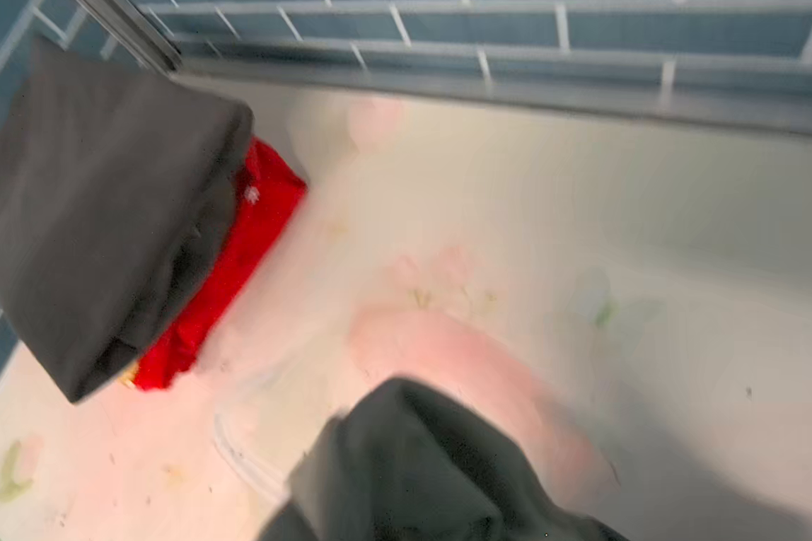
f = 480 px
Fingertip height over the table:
20.2 cm
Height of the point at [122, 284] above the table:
10.3 cm
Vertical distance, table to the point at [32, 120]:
12.4 cm
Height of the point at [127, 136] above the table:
11.6 cm
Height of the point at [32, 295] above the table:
11.5 cm
